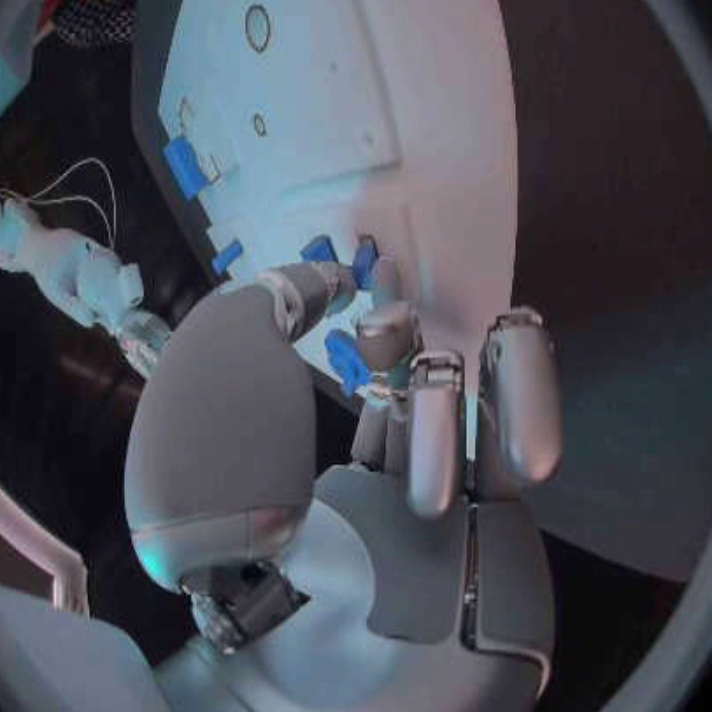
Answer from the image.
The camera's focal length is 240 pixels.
Looking at this photo, is the small blue peg at (344, 360) farther from the camera than the spot at pixel (516, 262)?

yep

Work out how far the spot at pixel (476, 228) is from the camera's viewpoint. Use a full sentence.

The distance from the camera to the spot at pixel (476, 228) is 9.2 cm.

The small blue peg at (344, 360) from the spot at pixel (476, 228), distance? Use a full sentence.

In the real scene, the small blue peg at (344, 360) and the spot at pixel (476, 228) are separated by 16.7 cm, point to point.

Please report the distance between the lens and the spot at pixel (514, 284). Use a full sentence.

The camera is separated from the spot at pixel (514, 284) by 9.5 cm.

Estimate how far from the lens the spot at pixel (428, 320) is. Use a full sentence.

From where the picture was taken, the spot at pixel (428, 320) is about 14.4 cm away.

Out of the spot at pixel (383, 146) and the spot at pixel (249, 207), which one is the farther away? Use a full sentence.

Of the spot at pixel (383, 146) and the spot at pixel (249, 207), the camera is farther from the spot at pixel (249, 207).

If I'm looking through this camera, how far away is the spot at pixel (297, 95)? Use a full sentence.

By my estimate, the spot at pixel (297, 95) is 9.1 cm from the camera.

